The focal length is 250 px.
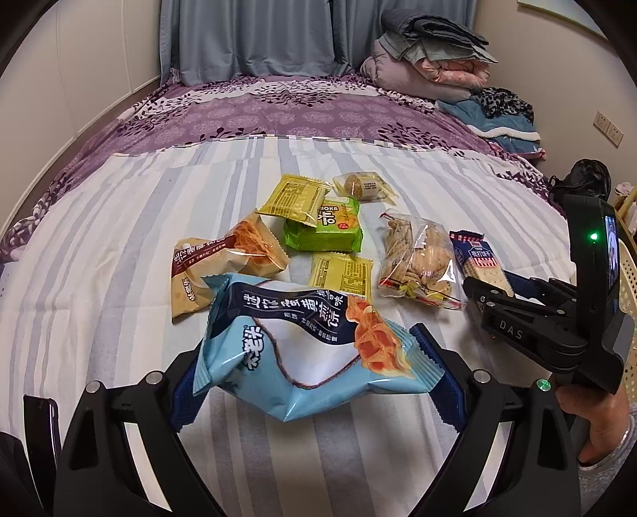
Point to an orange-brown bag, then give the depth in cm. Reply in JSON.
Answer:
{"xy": [230, 258], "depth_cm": 16.7}

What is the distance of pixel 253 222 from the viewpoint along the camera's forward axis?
210 millimetres

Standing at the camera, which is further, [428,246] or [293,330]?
[428,246]

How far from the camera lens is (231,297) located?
0.094 meters

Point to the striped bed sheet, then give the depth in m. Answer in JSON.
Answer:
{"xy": [120, 258], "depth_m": 0.203}

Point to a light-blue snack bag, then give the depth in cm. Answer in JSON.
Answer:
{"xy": [302, 349], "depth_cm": 8.7}

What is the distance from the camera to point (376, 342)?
92 mm

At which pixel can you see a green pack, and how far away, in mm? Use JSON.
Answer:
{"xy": [324, 230], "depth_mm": 210}

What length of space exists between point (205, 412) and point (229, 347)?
101 millimetres

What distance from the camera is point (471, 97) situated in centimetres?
88.7

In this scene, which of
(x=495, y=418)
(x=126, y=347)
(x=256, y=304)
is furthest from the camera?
(x=126, y=347)

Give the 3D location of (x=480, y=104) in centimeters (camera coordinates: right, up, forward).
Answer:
(83.0, 79.1, 83.6)

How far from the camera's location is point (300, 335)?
90 mm

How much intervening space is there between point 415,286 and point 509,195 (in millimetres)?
402

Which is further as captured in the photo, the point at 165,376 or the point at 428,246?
the point at 428,246

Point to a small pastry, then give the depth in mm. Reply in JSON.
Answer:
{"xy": [357, 185], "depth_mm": 267}

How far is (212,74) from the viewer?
0.908 metres

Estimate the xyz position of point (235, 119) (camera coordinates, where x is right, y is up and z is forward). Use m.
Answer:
(-0.238, 0.418, 0.610)

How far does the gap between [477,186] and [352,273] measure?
1.148ft

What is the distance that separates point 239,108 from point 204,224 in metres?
0.642

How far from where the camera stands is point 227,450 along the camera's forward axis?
4.59 inches

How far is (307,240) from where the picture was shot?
0.692 ft
